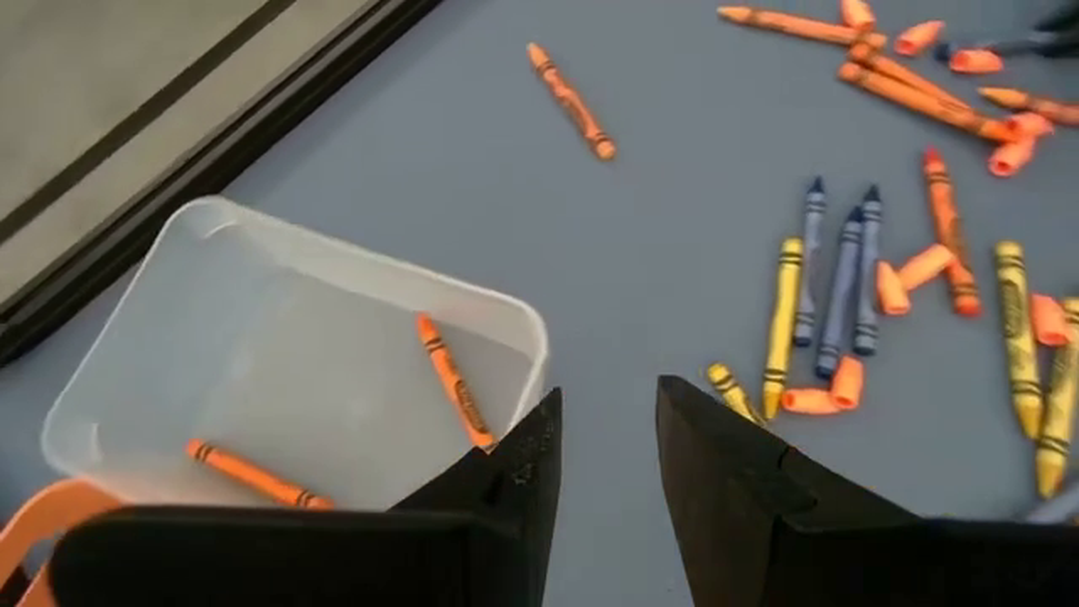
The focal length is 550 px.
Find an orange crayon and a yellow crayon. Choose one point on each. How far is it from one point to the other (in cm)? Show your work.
Orange crayon: pixel (459, 395), depth: about 26.9 cm
Yellow crayon: pixel (781, 336), depth: about 26.1 cm
Difference across the image: about 15.8 cm
Depth difference = 26.9 - 26.1 = 0.8 cm
Distance = sqrt(difference across the image^2 + depth difference^2) = sqrt(15.8^2 + 0.8^2) = 15.8 cm
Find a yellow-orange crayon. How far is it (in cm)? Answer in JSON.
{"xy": [563, 91], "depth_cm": 31.8}
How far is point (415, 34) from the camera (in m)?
0.35
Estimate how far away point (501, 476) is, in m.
0.07
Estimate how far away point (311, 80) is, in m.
0.34
